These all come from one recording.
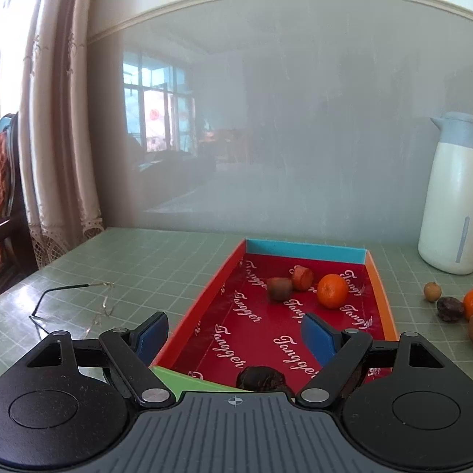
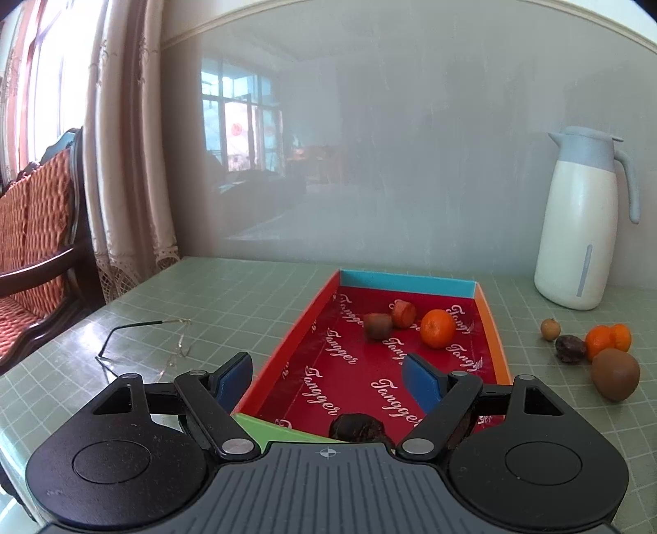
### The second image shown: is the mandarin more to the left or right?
right

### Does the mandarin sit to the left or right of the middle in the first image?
right

